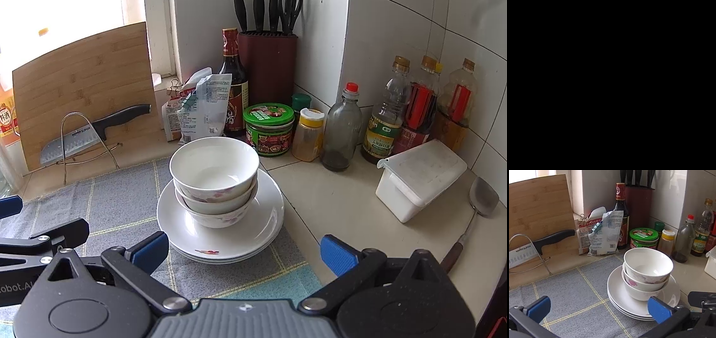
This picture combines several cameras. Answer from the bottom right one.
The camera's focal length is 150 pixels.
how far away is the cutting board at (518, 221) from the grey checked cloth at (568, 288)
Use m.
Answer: Around 0.212m.
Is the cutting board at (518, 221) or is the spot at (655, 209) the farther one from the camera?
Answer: The spot at (655, 209) lies farther out.
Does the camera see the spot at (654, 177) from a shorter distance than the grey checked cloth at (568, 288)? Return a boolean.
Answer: False
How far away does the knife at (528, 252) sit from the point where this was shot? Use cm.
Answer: Its depth is about 33.5cm.
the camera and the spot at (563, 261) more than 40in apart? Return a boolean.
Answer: False
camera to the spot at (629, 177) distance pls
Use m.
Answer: 0.529m, roughly.
